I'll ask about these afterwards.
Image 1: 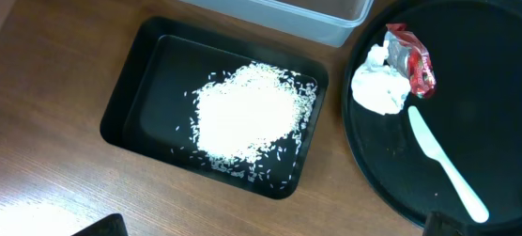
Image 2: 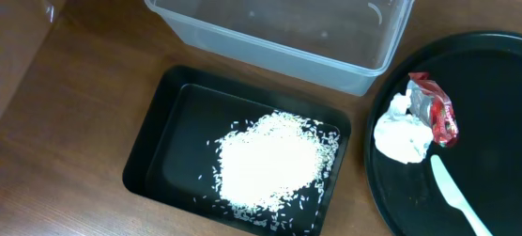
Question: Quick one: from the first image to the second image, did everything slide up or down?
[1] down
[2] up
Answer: [1] down

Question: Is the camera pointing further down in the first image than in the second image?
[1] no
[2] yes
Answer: [2] yes

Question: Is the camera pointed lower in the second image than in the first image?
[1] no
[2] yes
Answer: [1] no

